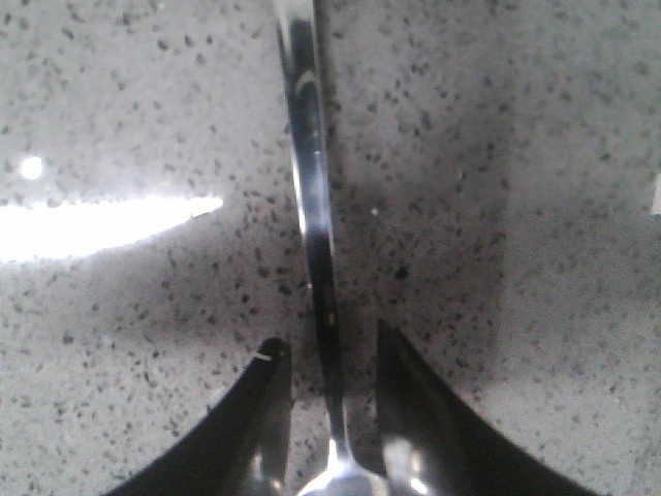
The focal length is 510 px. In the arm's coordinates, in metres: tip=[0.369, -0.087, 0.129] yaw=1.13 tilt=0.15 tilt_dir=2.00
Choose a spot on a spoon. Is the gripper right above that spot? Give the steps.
Spoon: at (343, 477)
Going straight down, the gripper lands at: (333, 344)
Gap right in the image ≈ 0.002 m
Gap up in the image ≈ -0.039 m
Image right, in the arm's axes = (cos(yaw), sin(yaw)) = (cos(1.13), sin(1.13)) = (0.427, 0.904)
Image up, in the arm's axes = (-sin(yaw), cos(yaw)) = (-0.904, 0.427)
Move = gap right × image right + gap up × image up = 0.002 × (0.427, 0.904) + (-0.039) × (-0.904, 0.427) = (0.036, -0.015) m
Goal = tip + move = (0.369, -0.087) + (0.036, -0.015) = (0.405, -0.102) m
Distance to move = √(0.036² + (-0.015)²) = 0.039 m
Lined up (within 0.02 m)? 0.039 ≥ 0.02, so no
